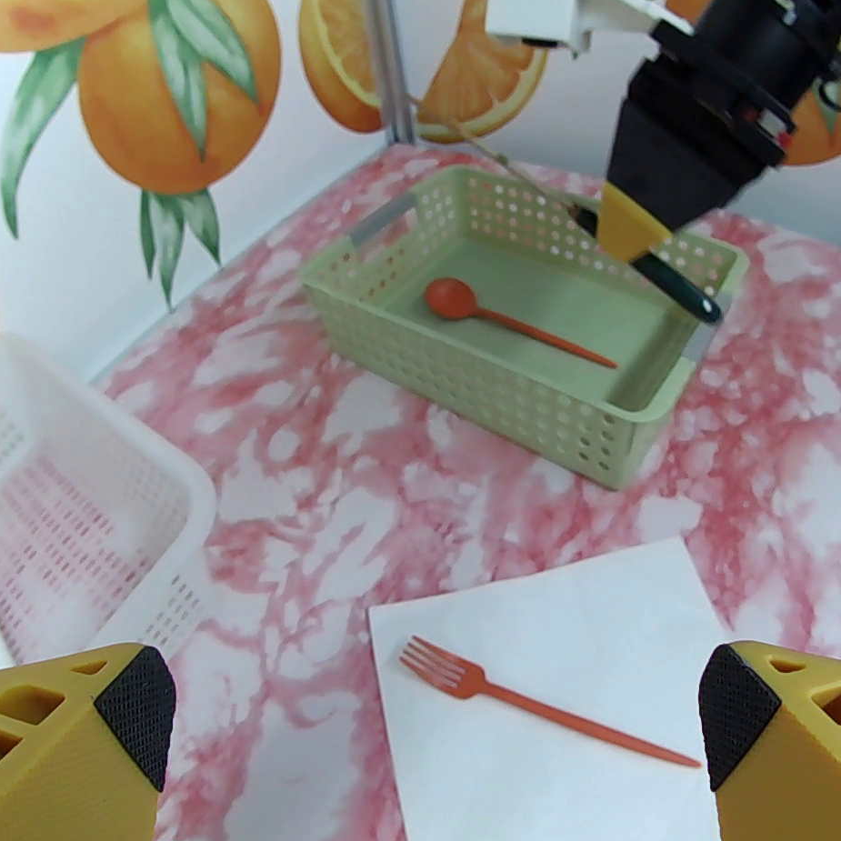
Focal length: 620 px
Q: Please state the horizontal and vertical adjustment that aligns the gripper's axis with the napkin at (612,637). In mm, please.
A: 113 millimeters to the right and 189 millimeters down
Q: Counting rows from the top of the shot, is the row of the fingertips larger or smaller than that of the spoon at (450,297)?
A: larger
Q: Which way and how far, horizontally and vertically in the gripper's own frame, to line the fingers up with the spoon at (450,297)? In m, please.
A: 0.038 meters to the right and 0.087 meters down
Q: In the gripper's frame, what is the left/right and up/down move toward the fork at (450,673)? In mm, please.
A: 21 millimeters to the right and 202 millimeters down
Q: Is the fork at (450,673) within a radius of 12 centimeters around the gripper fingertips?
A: no
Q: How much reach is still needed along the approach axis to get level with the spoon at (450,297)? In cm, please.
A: approx. 43.4 centimeters
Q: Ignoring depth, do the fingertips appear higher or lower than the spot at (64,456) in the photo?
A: lower
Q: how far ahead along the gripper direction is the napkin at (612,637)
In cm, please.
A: approx. 15.2 centimeters
